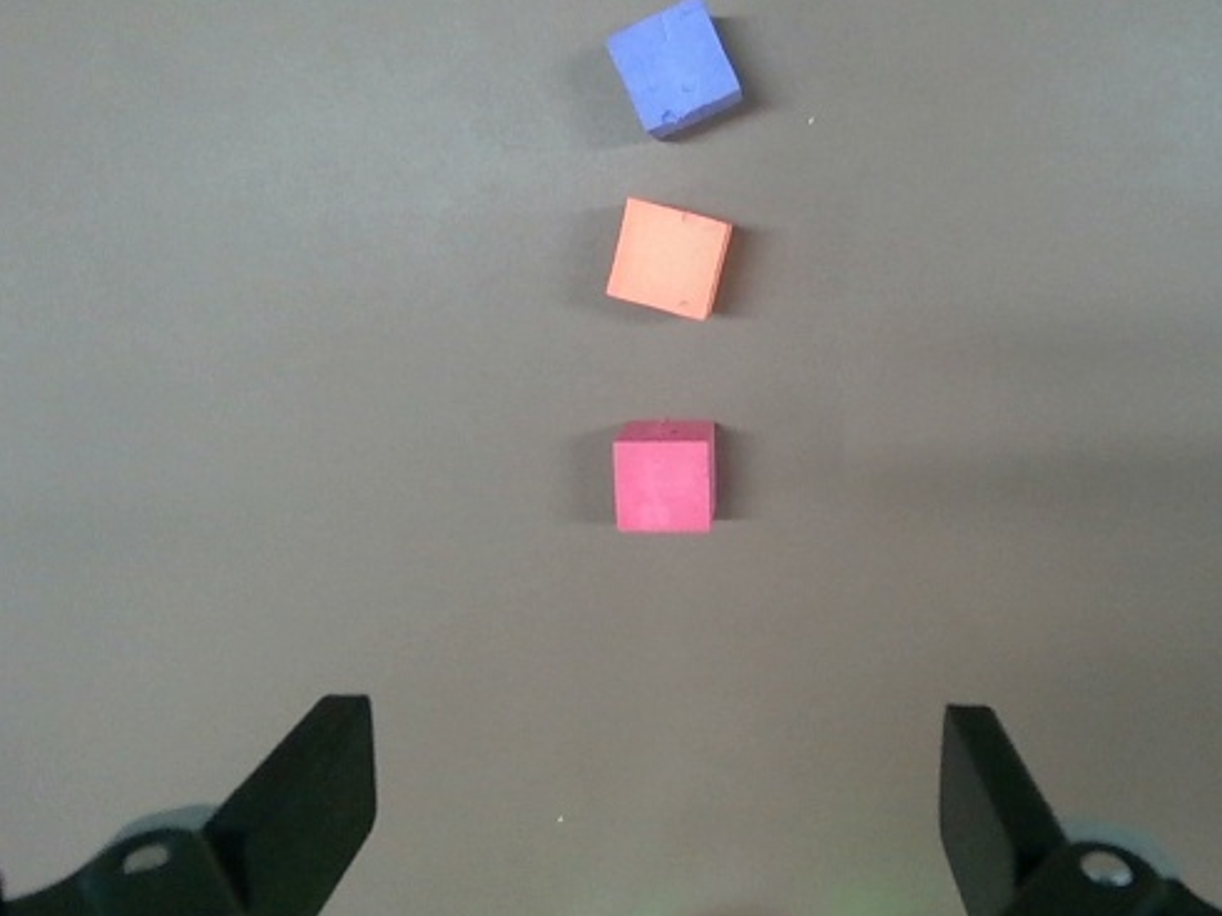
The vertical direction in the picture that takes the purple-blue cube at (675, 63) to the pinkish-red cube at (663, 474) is down.
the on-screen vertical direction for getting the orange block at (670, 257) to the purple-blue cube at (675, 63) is up
